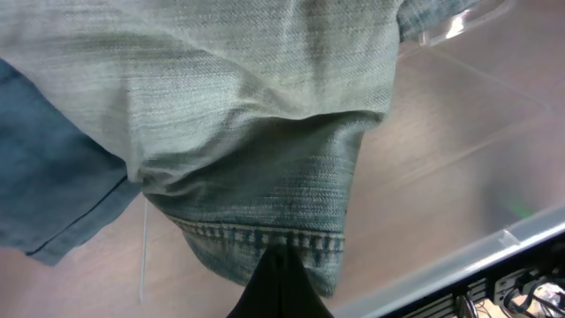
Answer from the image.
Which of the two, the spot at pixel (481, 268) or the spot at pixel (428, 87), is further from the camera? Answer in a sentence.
Of the spot at pixel (481, 268) and the spot at pixel (428, 87), the camera is farther from the spot at pixel (481, 268).
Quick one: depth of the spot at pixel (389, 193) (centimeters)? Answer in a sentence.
Measured from the camera, the spot at pixel (389, 193) is 26.2 centimetres away.
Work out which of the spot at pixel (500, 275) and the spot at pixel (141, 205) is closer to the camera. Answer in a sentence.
Of the spot at pixel (500, 275) and the spot at pixel (141, 205), the camera is closer to the spot at pixel (141, 205).
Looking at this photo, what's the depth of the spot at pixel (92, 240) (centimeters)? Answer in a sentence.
The z-distance from the camera to the spot at pixel (92, 240) is 21.9 centimetres.
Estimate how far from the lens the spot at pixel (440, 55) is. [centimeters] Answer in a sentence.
Measured from the camera, the spot at pixel (440, 55) is 20.4 centimetres away.
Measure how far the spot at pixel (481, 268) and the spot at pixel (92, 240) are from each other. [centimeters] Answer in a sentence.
The distance of the spot at pixel (481, 268) from the spot at pixel (92, 240) is about 40.3 centimetres.
